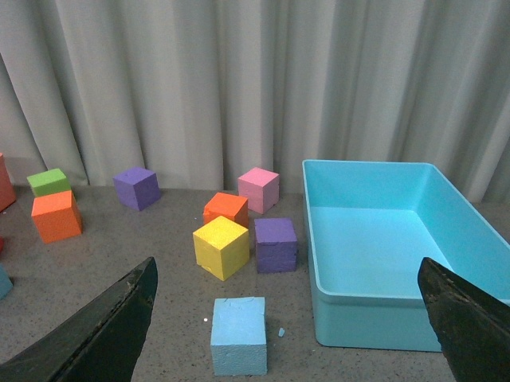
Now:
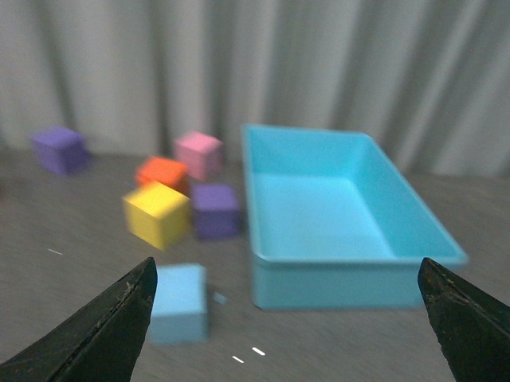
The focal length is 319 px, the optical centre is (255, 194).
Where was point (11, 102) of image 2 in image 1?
[100, 147]
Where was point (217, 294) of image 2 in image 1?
[277, 328]
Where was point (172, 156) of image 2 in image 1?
[234, 190]
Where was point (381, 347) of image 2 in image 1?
out of view
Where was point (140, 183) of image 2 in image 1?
[205, 216]
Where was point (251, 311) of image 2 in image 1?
[312, 347]
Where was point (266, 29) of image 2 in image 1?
[322, 67]
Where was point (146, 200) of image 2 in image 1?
[210, 233]
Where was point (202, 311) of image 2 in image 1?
[262, 343]
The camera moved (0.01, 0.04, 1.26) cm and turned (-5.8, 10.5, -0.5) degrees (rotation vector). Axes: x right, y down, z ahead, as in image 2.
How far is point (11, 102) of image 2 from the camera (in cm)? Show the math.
Same point in image 1: (100, 147)
Lens distortion: small
Corrected for the turn = (100, 147) rotated by (5.8, -10.5, 0.5) degrees = (16, 104)
Disparity in x = 16 - 11 = 5 px, too small to triangulate
Estimated depth ~ 57.5 cm
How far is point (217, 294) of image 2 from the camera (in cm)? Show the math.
Same point in image 1: (277, 328)
Lens distortion: small
Corrected for the turn = (277, 328) rotated by (5.8, -10.5, 0.5) degrees = (218, 292)
Disparity in y = 292 - 294 = -2 px, too small to triangulate
Estimated depth ~ 39.7 cm
